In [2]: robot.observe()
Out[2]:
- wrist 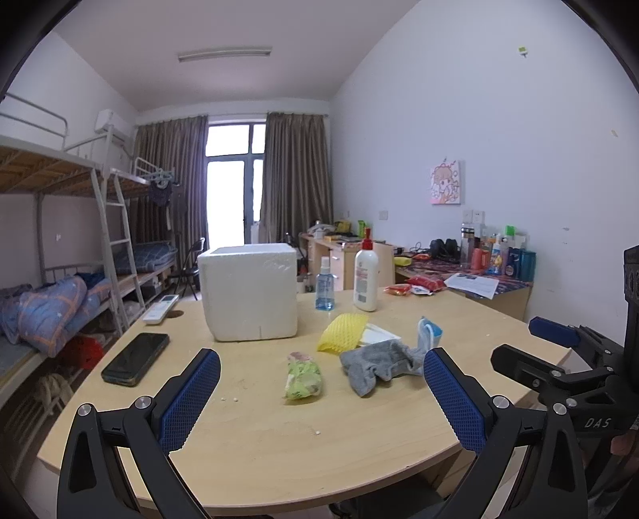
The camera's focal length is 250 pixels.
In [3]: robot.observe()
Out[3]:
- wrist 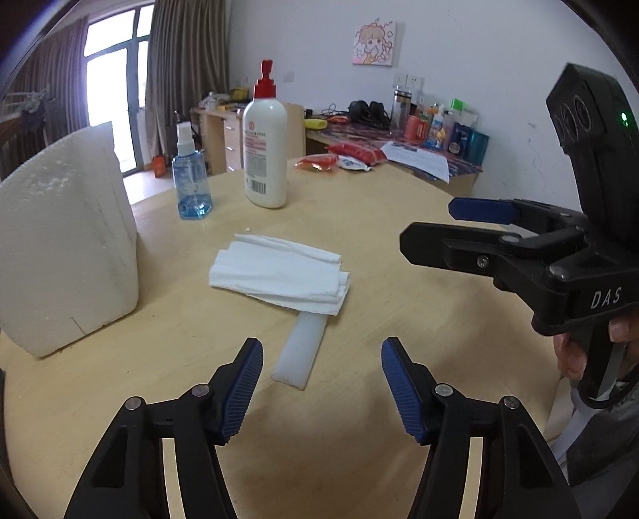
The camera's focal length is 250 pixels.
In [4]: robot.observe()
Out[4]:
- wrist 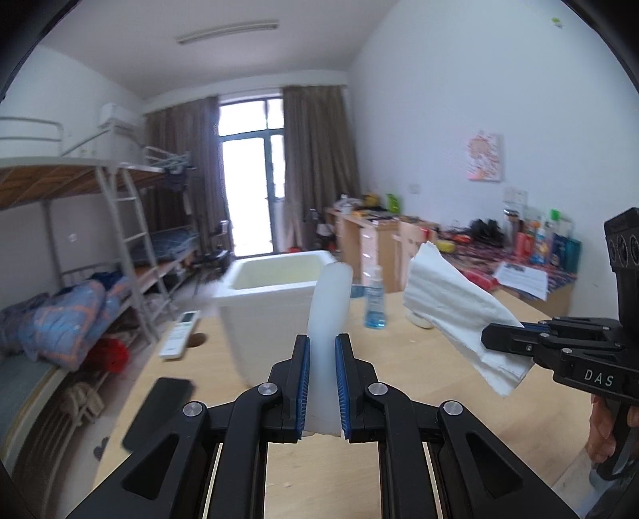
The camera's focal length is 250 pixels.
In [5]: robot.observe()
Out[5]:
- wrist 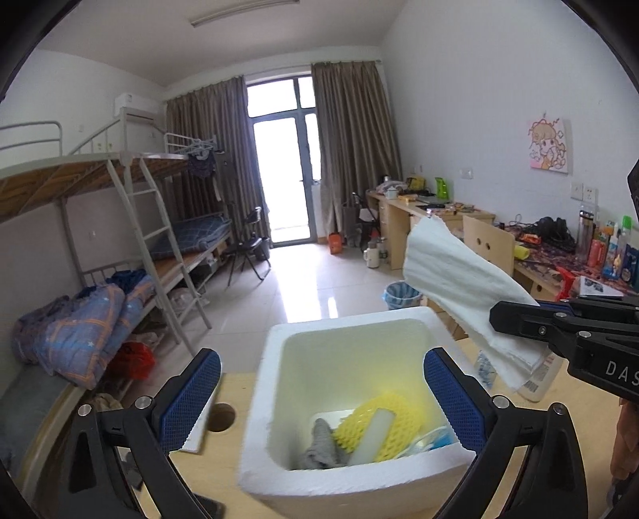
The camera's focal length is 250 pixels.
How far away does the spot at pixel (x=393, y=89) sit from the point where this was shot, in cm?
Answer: 248.4 cm
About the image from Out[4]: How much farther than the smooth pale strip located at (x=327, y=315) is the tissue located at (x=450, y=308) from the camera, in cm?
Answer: 2.7 cm
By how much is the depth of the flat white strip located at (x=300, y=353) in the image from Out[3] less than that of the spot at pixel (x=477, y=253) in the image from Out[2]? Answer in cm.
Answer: 91.3 cm
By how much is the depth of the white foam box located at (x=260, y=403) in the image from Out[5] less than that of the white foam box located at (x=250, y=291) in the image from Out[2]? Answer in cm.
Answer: 24.8 cm
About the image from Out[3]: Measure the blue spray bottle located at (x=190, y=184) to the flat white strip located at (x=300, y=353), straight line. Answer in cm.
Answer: 24.1 cm
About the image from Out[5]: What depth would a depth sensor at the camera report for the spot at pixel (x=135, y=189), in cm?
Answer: 223.1 cm
